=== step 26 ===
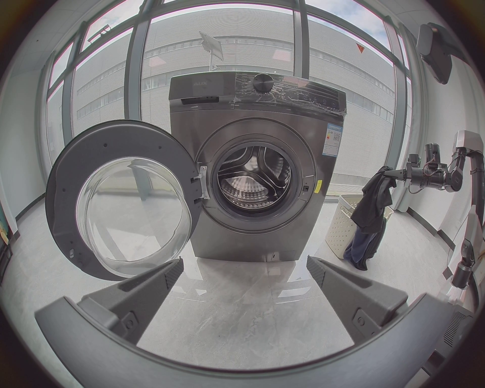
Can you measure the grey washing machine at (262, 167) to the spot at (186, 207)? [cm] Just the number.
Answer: 51.3
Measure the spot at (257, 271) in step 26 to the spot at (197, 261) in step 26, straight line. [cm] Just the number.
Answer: 33.5
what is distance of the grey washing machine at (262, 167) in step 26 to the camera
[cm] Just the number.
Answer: 72.5
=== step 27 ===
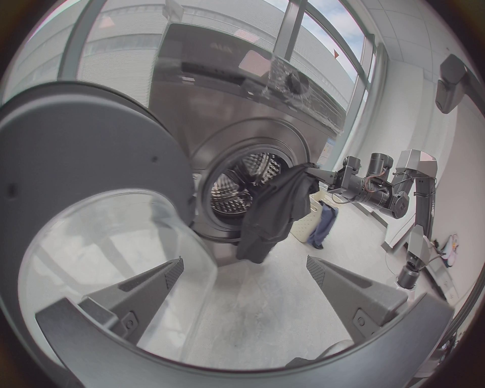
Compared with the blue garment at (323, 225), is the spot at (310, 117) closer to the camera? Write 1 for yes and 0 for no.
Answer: 1
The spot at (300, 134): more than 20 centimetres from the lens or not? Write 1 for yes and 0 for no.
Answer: 1
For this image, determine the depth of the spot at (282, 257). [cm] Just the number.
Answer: 78.4
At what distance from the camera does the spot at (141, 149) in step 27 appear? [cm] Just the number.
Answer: 10.2
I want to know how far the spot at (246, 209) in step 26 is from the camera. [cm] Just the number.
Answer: 59.5
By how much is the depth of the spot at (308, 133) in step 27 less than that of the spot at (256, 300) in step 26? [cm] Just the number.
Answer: 14.9
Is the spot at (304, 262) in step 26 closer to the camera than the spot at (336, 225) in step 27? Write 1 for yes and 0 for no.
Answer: 1
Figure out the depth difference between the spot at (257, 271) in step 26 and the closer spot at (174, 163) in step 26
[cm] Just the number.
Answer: 30.6
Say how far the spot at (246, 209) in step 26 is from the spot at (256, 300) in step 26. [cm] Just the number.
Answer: 43.2
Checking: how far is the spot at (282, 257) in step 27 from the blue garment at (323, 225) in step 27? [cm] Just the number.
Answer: 33.8
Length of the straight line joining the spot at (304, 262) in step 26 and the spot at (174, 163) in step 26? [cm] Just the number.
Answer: 81.7
